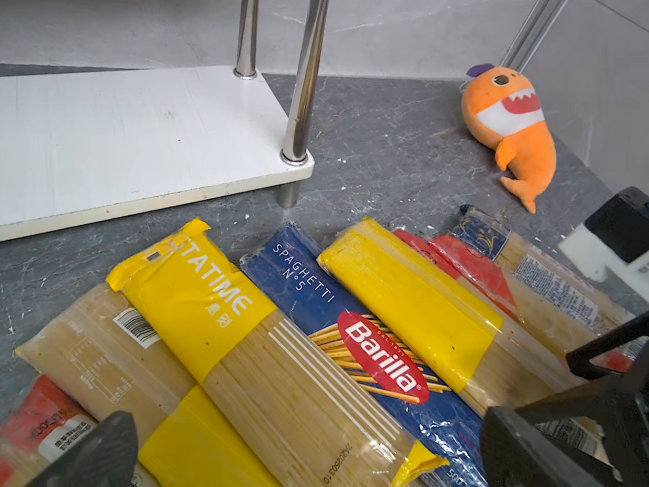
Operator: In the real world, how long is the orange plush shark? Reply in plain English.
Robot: About 8.5 inches.
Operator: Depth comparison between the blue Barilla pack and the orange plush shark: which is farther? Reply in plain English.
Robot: The orange plush shark, by depth.
